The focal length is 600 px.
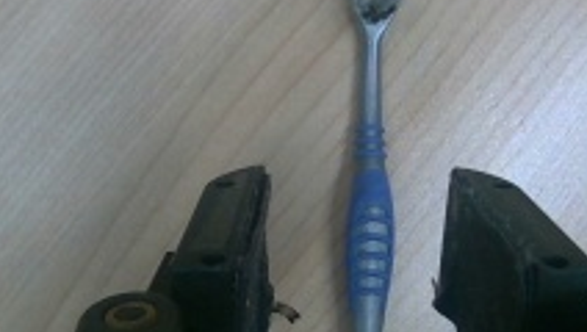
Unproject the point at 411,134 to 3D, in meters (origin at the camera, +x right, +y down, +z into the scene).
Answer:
(0.033, -0.009, 0.167)

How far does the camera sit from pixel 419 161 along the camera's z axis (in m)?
0.167

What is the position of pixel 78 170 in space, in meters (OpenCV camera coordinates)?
(-0.059, 0.001, 0.167)

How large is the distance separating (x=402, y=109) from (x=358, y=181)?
0.024m

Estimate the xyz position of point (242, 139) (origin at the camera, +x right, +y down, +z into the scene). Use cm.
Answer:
(-1.4, -0.7, 16.7)

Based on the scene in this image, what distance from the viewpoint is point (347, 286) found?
0.165 metres

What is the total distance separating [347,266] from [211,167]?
0.046m

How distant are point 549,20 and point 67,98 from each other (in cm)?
13.4

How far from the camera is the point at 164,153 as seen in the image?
6.57 inches

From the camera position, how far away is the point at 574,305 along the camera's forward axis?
0.237ft

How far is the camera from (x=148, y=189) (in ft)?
0.547

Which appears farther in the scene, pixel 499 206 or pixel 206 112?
pixel 206 112

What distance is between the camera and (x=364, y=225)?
0.158 m

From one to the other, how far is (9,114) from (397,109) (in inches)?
4.19

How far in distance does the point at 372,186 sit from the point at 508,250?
81 millimetres

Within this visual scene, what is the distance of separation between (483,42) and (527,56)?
0.51 inches

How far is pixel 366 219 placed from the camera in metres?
0.158

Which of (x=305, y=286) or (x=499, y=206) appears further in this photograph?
(x=305, y=286)

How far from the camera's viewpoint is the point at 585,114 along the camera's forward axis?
167mm

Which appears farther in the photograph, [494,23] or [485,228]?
[494,23]

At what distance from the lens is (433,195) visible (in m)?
0.167
